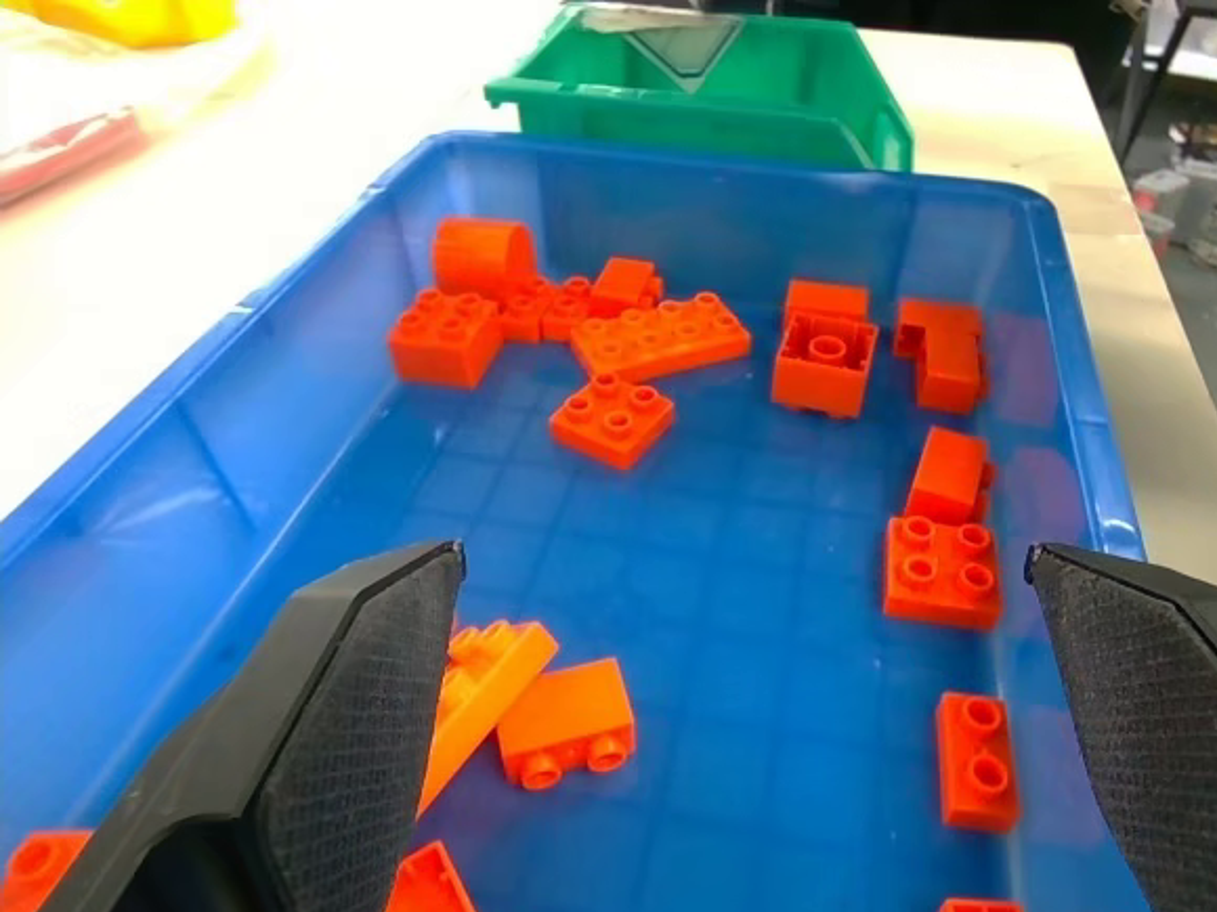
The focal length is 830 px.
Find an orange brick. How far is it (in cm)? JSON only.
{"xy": [571, 722], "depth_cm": 18.5}
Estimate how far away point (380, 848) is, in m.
0.073
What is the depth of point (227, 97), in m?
0.505
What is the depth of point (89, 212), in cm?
40.3
